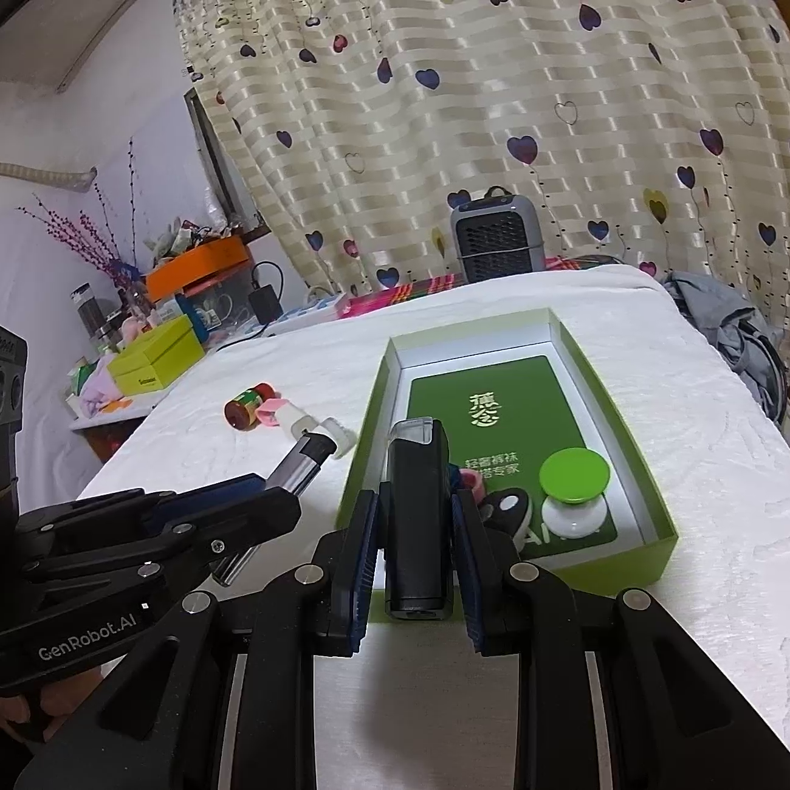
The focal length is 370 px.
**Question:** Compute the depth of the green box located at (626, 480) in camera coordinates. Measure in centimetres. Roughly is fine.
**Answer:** Approximately 17 cm.

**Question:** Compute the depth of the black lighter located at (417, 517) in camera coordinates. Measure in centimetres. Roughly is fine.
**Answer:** Approximately 11 cm.

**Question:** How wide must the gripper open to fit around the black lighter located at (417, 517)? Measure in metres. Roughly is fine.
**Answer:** Approximately 0.02 m.

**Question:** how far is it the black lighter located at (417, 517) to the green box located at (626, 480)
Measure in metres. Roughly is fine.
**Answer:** Approximately 0.12 m.

